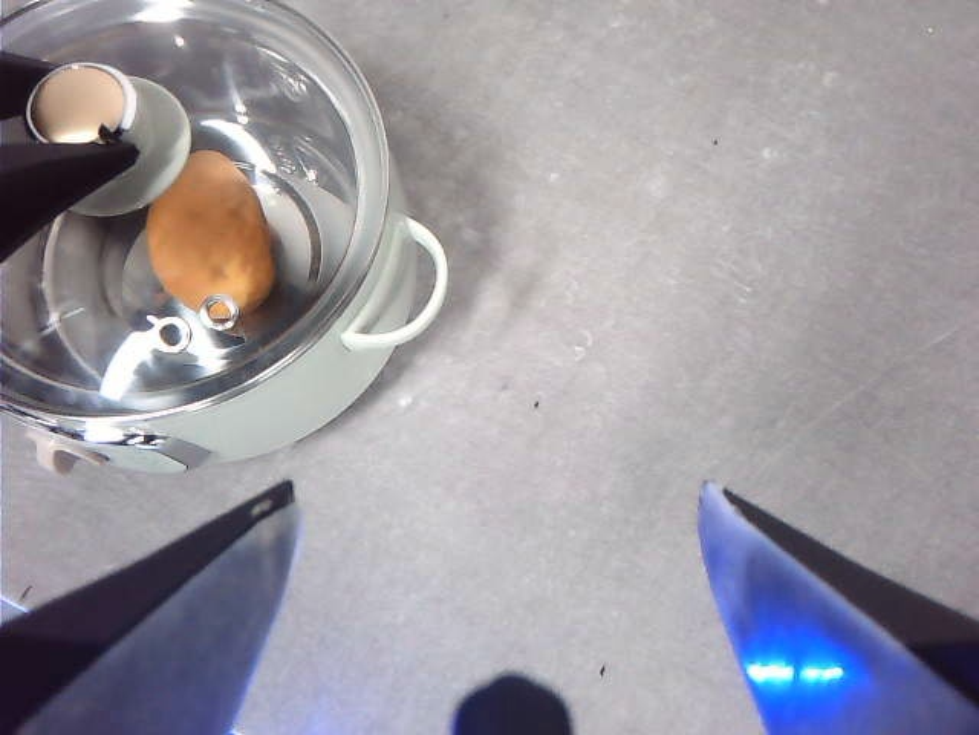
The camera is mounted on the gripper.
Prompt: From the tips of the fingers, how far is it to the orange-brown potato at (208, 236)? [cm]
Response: 29.1 cm

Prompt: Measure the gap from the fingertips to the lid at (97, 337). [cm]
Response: 36.5 cm

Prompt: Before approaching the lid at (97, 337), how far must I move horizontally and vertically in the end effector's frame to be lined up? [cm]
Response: left 23.7 cm; down 6.0 cm

